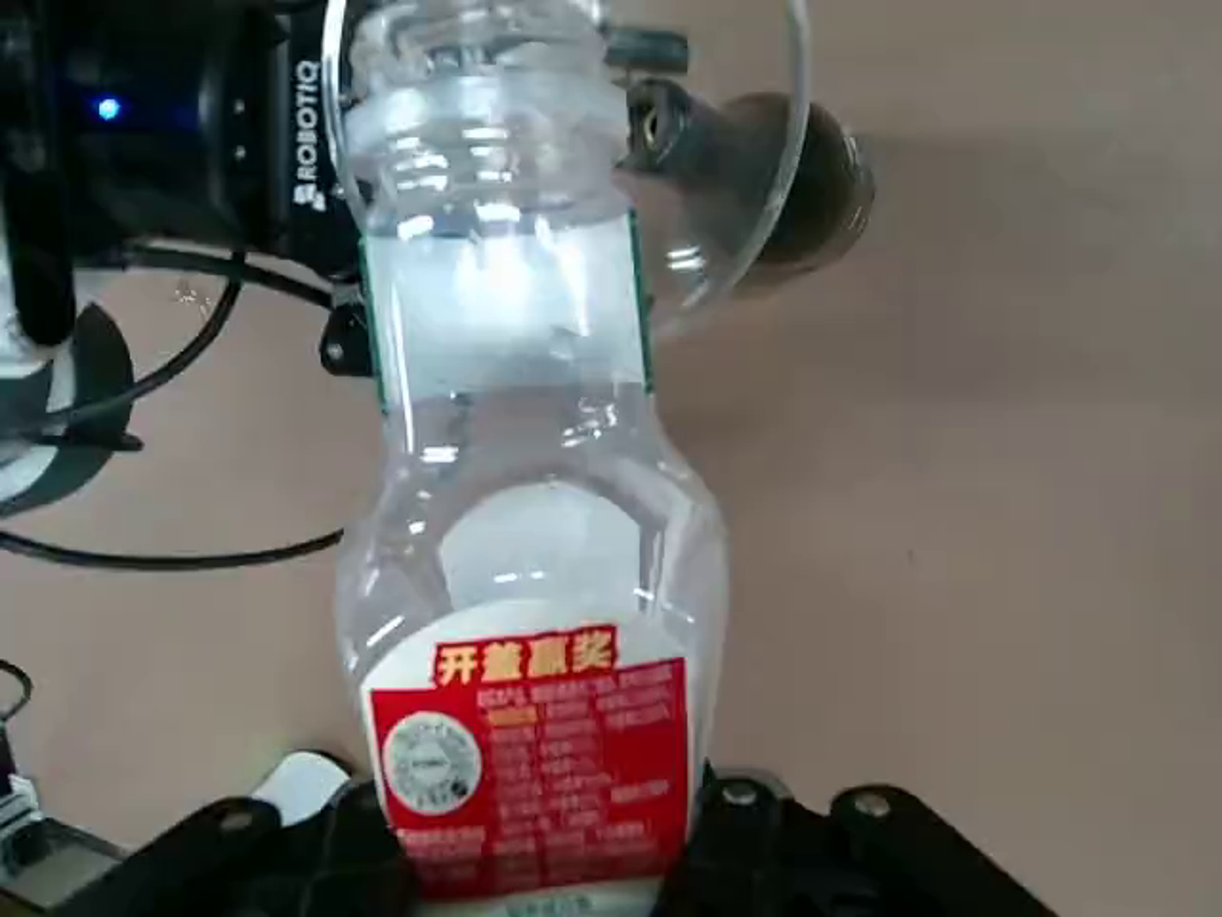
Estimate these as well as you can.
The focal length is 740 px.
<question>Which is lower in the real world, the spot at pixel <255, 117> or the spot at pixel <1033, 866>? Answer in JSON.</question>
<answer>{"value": "spot at pixel <1033, 866>"}</answer>
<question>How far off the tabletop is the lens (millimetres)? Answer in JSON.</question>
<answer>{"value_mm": 523}</answer>
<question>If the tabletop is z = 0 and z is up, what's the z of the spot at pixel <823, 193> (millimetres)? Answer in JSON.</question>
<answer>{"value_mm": 128}</answer>
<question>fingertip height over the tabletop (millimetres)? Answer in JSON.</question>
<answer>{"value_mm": 400}</answer>
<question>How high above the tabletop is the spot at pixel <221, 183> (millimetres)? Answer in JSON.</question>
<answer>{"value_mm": 364}</answer>
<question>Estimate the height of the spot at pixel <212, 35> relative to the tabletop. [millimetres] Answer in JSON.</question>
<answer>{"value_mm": 363}</answer>
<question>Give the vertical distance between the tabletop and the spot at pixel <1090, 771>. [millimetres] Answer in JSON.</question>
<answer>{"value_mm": 0}</answer>
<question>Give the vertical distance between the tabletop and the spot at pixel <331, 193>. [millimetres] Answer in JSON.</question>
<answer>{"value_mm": 346}</answer>
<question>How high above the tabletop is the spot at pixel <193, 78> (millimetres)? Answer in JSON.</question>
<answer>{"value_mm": 368}</answer>
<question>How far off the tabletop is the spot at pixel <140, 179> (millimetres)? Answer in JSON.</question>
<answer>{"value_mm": 375}</answer>
